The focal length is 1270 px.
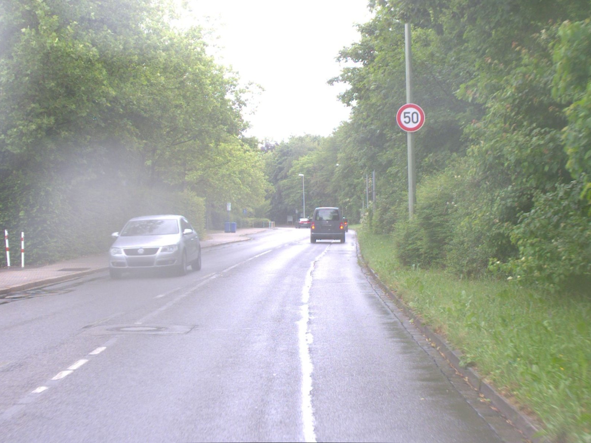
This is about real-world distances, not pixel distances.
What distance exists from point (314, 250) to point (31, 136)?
45.5ft

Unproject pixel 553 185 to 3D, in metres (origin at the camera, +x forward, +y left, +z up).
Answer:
(14.63, -2.97, 0.42)

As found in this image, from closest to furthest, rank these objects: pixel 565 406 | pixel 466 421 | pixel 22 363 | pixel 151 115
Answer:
1. pixel 565 406
2. pixel 466 421
3. pixel 22 363
4. pixel 151 115

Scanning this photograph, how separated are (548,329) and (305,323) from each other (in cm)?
559

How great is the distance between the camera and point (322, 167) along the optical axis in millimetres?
26661

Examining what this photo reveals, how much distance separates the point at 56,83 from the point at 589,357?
97.7 ft

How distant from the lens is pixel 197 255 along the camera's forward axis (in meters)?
30.0

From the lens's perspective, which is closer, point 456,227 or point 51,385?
point 51,385

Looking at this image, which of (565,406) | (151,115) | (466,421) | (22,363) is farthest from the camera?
(151,115)

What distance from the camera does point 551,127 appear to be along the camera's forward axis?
13.8 meters

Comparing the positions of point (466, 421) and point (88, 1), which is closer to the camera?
point (466, 421)

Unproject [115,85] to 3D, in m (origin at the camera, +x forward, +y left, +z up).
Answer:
(36.30, 5.18, 3.90)

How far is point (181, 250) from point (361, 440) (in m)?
21.7

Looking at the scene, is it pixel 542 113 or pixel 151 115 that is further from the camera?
pixel 151 115

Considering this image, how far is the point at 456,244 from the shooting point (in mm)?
23227

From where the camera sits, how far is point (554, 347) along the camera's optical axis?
1054 cm

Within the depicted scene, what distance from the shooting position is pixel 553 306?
13636 mm

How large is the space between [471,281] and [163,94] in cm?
2922

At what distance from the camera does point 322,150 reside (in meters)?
26.6

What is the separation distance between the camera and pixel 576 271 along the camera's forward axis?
12.4 metres

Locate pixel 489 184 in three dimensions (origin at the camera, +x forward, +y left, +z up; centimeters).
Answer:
(1832, -281, 54)

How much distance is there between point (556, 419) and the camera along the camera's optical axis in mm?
8120

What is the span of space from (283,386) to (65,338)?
197 inches
